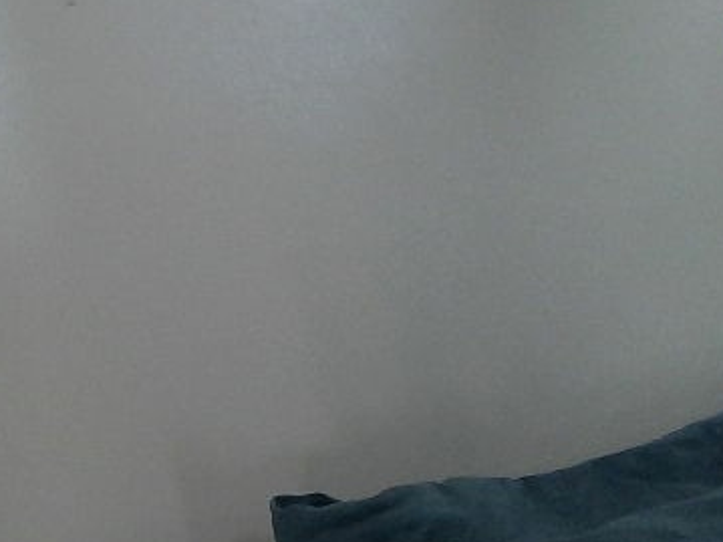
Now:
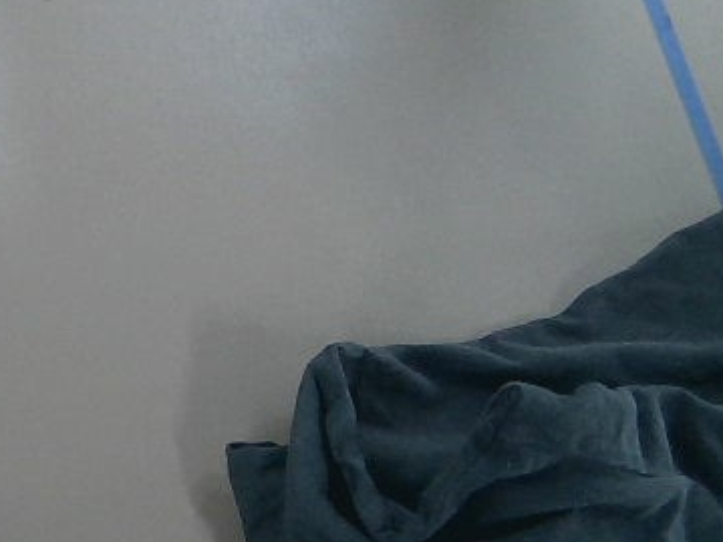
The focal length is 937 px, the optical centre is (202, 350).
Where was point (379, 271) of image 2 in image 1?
[435, 298]
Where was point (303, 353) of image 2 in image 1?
[351, 391]
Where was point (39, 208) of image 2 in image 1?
[61, 234]
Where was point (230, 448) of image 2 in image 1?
[276, 503]
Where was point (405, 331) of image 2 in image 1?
[464, 365]
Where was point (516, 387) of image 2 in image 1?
moved
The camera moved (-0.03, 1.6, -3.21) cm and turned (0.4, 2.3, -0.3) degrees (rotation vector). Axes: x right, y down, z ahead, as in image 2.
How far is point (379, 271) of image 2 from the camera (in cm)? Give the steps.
In image 1: (435, 298)
Lens distortion: small
With the camera's turn undone = (435, 298) rotated by (-0.4, -2.3, 0.3) degrees = (396, 306)
Disparity in y = 306 - 271 = 35 px
Pixels from centre = 306 - 350 = -44 px
Depth = (focal length * move down - pixels from centre * move ahead) / disparity = (937 * 1.6 - (-44) * (-3.21)) / 35 = (1499.2 - 141.24) / 35 = 1357.96 / 35 = 38.8 cm
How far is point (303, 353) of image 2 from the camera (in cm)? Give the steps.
In image 1: (351, 391)
Lens distortion: small
With the camera's turn undone = (351, 391) rotated by (-0.4, -2.3, 0.3) degrees = (312, 398)
Disparity in y = 398 - 353 = 45 px
Pixels from centre = 398 - 350 = 48 px
Depth = (focal length * move down - pixels from centre * move ahead) / disparity = (937 * 1.6 - 48 * (-3.21)) / 45 = (1499.2 - (-154.08)) / 45 = 1653.28 / 45 = 36.7 cm
